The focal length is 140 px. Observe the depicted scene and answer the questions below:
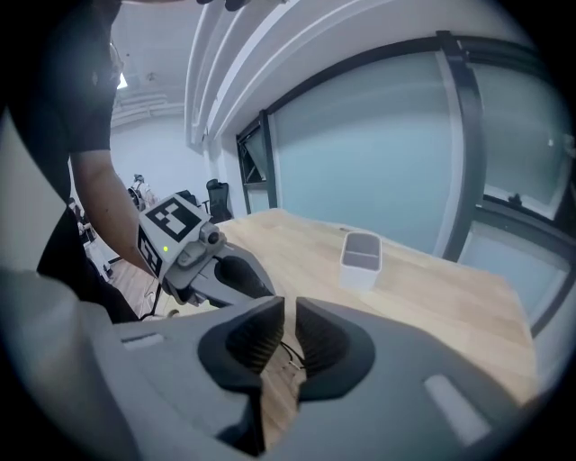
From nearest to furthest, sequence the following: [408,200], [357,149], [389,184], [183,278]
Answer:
1. [183,278]
2. [408,200]
3. [389,184]
4. [357,149]

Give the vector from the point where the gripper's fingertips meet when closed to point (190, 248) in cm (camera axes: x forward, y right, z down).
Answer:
(3.6, -11.2, -3.0)

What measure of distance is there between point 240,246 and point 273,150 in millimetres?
1376

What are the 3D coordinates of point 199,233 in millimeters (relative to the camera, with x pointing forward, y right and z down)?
(153, -112, 5)

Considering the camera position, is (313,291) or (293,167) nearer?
(313,291)

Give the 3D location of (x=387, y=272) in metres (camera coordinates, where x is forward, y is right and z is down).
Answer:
(0.319, 0.274, 0.119)

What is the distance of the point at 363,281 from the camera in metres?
0.271

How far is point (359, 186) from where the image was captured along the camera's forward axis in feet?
2.858

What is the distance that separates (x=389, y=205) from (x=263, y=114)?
5.219 ft

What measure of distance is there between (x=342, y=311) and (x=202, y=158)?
354.0 centimetres

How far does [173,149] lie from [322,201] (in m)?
3.249

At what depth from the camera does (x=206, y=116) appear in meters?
1.398

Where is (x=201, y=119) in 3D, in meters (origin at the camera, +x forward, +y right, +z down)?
(1.435, -1.262, -1.591)

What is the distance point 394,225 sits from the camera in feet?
2.471

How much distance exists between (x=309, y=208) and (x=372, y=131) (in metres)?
0.849

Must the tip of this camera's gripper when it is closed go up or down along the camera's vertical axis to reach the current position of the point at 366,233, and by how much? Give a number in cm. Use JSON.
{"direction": "up", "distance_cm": 4.1}

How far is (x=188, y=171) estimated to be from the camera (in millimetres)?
2442

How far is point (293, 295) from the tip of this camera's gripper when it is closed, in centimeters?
21.1

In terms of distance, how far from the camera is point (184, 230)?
13.3 centimetres

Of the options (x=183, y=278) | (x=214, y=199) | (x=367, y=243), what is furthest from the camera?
(x=214, y=199)

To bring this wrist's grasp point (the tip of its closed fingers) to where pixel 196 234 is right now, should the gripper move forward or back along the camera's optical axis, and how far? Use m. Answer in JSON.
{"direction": "forward", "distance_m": 0.043}

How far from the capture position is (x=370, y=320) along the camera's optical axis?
0.203 ft

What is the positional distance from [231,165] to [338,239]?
231.7 centimetres

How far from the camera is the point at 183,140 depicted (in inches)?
85.48

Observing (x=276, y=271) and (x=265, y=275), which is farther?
(x=276, y=271)

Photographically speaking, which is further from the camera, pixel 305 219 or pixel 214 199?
pixel 214 199

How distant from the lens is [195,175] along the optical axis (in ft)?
8.370
